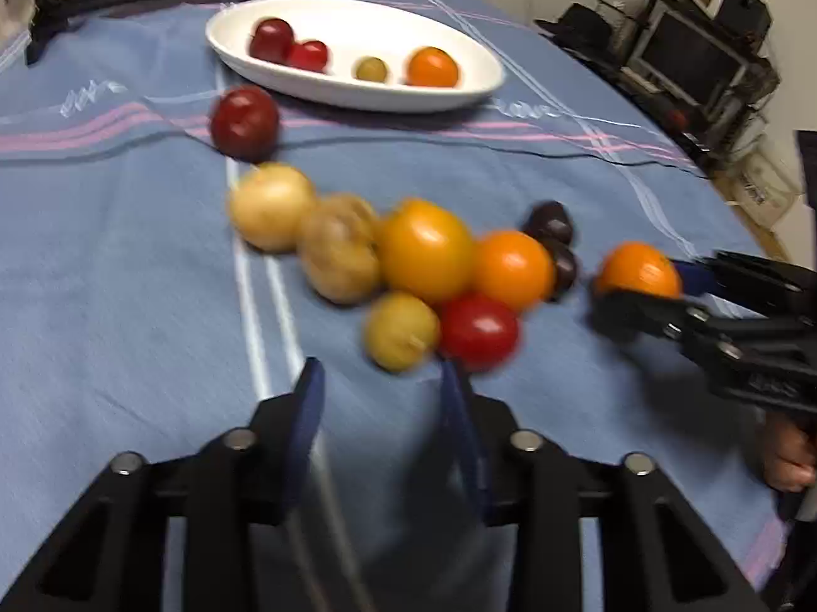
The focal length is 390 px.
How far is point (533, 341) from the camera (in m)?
0.162
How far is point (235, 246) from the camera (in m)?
0.162
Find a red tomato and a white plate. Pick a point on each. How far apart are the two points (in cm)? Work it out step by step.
Red tomato: at (481, 333), depth ≈ 13.2 cm
White plate: at (355, 29), depth ≈ 35.4 cm
Gap in the image plane ≈ 28.3 cm
Depth gap = 35.4 − 13.2 = 22.2 cm
Straight-line distance = √(gap in the image plane² + depth gap²) = √(28.3² + 22.2²) = 36.0 cm
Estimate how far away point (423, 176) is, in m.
0.221
